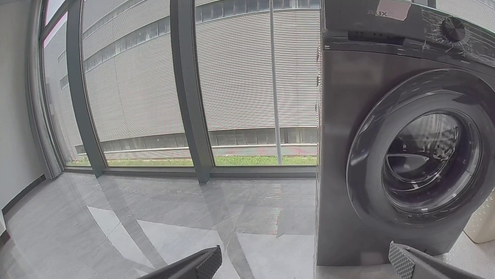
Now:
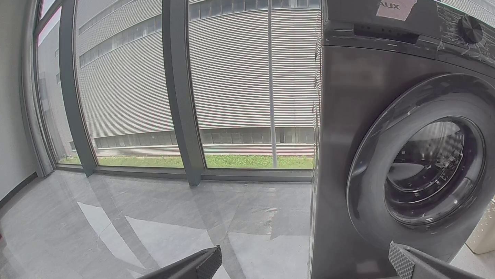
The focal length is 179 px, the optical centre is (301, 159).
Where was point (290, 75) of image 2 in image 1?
[293, 74]
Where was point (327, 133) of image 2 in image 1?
[328, 127]
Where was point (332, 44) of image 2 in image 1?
[331, 48]
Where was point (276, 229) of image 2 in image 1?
[283, 221]
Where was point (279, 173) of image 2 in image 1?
[284, 169]
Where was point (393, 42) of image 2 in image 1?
[384, 44]
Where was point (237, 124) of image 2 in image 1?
[243, 122]
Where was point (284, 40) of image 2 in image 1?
[286, 41]
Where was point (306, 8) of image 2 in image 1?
[307, 9]
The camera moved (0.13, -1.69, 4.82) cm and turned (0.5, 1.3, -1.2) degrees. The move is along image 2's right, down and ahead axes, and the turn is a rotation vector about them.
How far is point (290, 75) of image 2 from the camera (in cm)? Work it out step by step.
Match in image 1: (293, 74)
Lens distortion: small
Without the rotation = (293, 74) rotated by (-0.5, -1.3, 1.2) degrees = (291, 76)
Disparity in x = 291 − 290 = 1 px, too small to triangulate
Depth by eye ≈ 98.1 cm
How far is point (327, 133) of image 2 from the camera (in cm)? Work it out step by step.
Match in image 1: (328, 127)
Lens distortion: small
Without the rotation = (328, 127) rotated by (-0.5, -1.3, 1.2) degrees = (324, 129)
Disparity in y = 129 − 133 = -4 px, too small to triangulate
Depth by eye ≈ 33.5 cm
